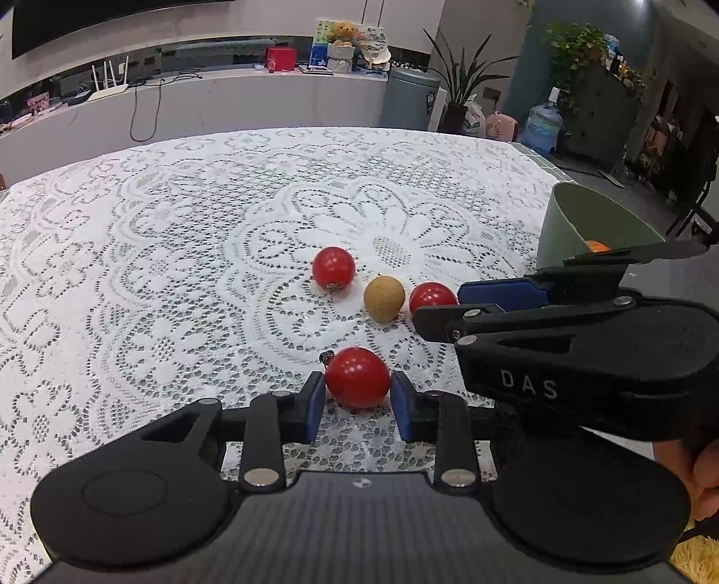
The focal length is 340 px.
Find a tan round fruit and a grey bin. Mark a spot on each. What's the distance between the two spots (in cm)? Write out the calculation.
Tan round fruit: at (383, 293), depth ≈ 20.2 cm
Grey bin: at (410, 94), depth ≈ 135.3 cm
Offset across the image ≈ 98.6 cm
Depth offset = 135.3 - 20.2 = 115.1 cm
Distance = sqrt(offset across the image^2 + depth offset^2) = sqrt(98.6^2 + 115.1^2) = 151.6 cm
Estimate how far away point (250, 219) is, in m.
0.265
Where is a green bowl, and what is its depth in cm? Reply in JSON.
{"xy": [580, 214], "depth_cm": 27.8}
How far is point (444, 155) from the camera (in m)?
0.454
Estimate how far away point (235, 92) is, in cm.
123.8
